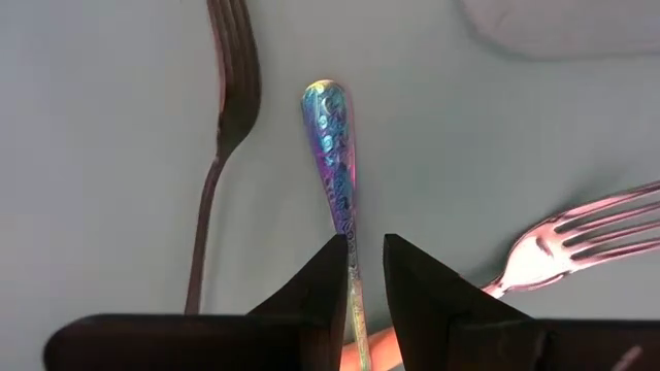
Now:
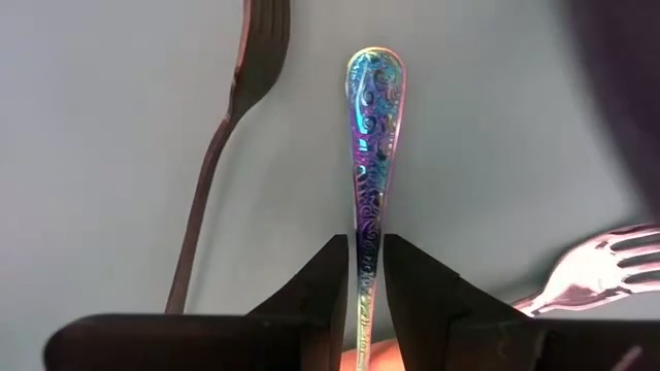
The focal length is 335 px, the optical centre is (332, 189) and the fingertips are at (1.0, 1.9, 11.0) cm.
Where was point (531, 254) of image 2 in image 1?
[487, 241]
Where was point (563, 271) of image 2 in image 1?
[518, 255]
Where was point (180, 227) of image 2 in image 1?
[188, 249]
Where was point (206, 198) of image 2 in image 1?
[207, 225]
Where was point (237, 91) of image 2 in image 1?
[222, 136]
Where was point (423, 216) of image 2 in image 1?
[392, 218]
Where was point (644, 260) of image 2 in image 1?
[586, 237]
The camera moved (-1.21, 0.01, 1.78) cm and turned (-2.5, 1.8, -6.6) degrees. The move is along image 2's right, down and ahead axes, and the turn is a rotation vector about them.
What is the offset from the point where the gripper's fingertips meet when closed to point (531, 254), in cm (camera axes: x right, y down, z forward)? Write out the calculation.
In image 1: (487, 241)
Lens distortion: small
Corrected for the turn = (487, 241) rotated by (2.5, -1.8, 6.6) degrees = (467, 242)
Parallax in x = 467 − 531 = -64 px
Pixels from centre = 467 − 332 = 135 px
Depth = (focal length × move right − pixels from centre × move ahead) / parallax = (335 × (-1.21) − 135 × 1.78) / (-64) = (-405.35 − 240.3) / (-64) = -645.65 / (-64) = 10.1 cm
Right of the camera = (x − centre x) × depth / focal length = (531 − 332) × 10.1 / 335 = 6.0 cm
Down from the camera = (y − centre y) × depth / focal length = (254 − 189) × 10.1 / 335 = 2.0 cm
From the fingertips = (right, down, depth) − fingertips = (6.0, 2.0, 10.1) − (1.0, 1.9, 11.0) = (5.0, 0.1, -0.9) cm
Between the fingers? no
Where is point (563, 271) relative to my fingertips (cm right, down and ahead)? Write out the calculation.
In image 1: (518, 255)
Lens distortion: small
Corrected for the turn = (518, 255) rotated by (2.5, -1.8, 6.6) degrees = (495, 259)
Parallax in x = 495 − 563 = -68 px
Pixels from centre = 495 − 332 = 163 px
Depth = (focal length × move right − pixels from centre × move ahead) / parallax = (335 × (-1.21) − 163 × 1.78) / (-68) = (-405.35 − 290.14) / (-68) = -695.49 / (-68) = 10.2 cm
Right of the camera = (x − centre x) × depth / focal length = (563 − 332) × 10.2 / 335 = 7.0 cm
Down from the camera = (y − centre y) × depth / focal length = (271 − 189) × 10.2 / 335 = 2.5 cm
From the fingertips = (right, down, depth) − fingertips = (7.0, 2.5, 10.2) − (1.0, 1.9, 11.0) = (6.0, 0.6, -0.8) cm
Between the fingers? no
